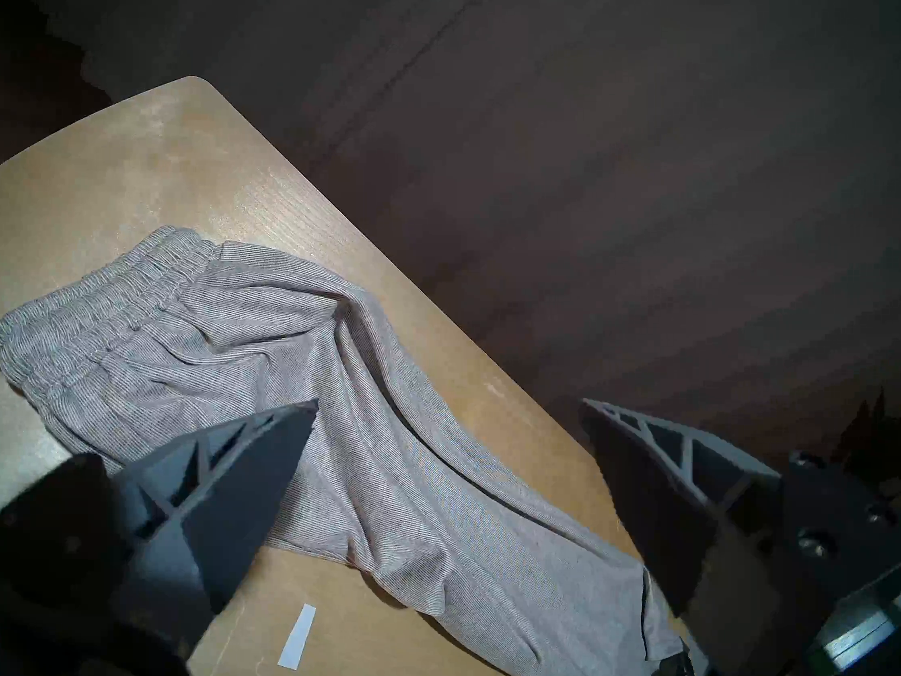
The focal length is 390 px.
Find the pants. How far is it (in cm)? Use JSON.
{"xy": [391, 460], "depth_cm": 31.6}
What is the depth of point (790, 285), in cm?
88.9
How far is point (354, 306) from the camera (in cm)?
30.9
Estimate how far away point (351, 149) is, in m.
0.92
